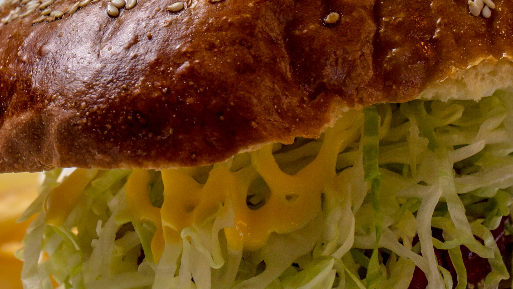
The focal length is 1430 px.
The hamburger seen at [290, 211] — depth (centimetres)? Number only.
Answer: 24.1
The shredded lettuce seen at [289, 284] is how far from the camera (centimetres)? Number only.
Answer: 24.3
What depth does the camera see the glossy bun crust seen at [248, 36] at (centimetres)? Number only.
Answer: 23.1
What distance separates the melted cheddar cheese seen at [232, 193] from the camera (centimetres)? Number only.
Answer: 24.3
